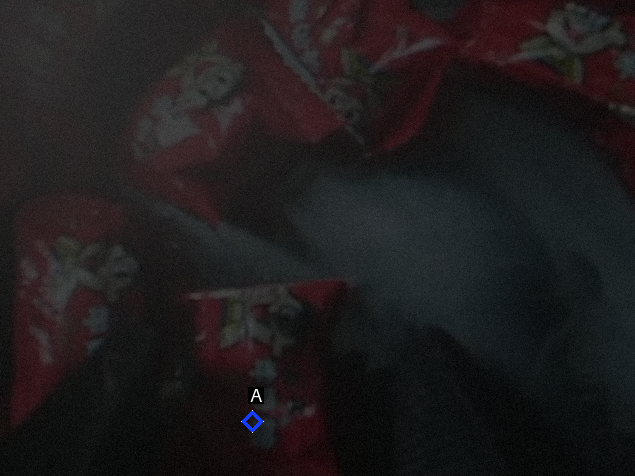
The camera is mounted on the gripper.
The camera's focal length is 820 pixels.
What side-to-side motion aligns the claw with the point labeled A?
0.4 cm to the left
